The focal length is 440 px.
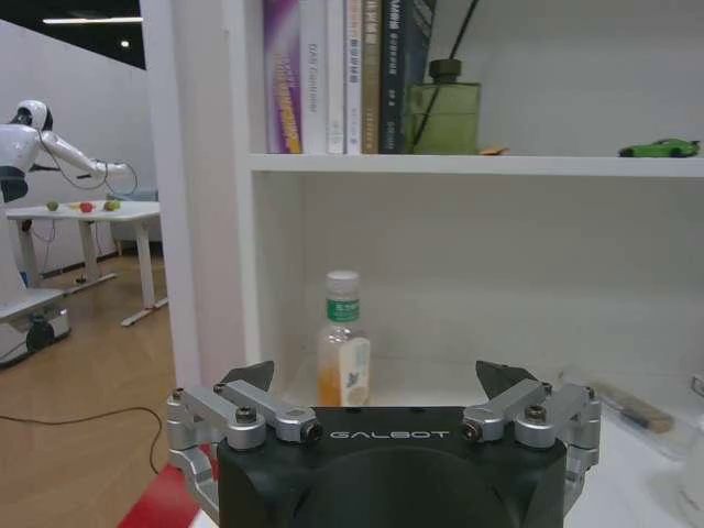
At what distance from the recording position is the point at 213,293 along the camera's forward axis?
2.613ft

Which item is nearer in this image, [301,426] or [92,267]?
[301,426]

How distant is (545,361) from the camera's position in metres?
0.73

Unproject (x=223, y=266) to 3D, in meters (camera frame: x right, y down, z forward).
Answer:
(-0.232, -0.006, 0.780)

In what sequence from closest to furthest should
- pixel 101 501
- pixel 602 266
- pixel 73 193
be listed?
pixel 602 266 < pixel 101 501 < pixel 73 193

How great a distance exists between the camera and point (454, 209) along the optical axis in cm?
68.9

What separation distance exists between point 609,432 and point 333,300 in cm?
39.8

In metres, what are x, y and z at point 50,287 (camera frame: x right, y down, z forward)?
(-2.623, 0.153, 3.723)

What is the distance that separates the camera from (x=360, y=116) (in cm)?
49.7

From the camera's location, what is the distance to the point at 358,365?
1.767 ft

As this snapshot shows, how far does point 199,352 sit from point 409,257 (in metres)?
0.44

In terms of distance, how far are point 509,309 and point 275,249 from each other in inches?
15.74

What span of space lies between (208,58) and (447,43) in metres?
0.38

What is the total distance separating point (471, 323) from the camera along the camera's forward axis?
73.0 centimetres

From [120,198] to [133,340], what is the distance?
173.1 centimetres

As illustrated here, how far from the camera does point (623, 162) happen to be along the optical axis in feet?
1.40

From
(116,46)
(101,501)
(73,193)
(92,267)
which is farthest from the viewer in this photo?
(116,46)

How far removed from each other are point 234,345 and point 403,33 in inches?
23.53

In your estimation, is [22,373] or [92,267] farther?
[92,267]

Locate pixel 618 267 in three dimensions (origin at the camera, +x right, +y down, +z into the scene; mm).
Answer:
(418, -3, 675)

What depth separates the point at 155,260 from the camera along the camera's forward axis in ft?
15.57

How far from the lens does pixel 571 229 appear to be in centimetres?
67.1

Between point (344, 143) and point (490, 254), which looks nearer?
point (344, 143)
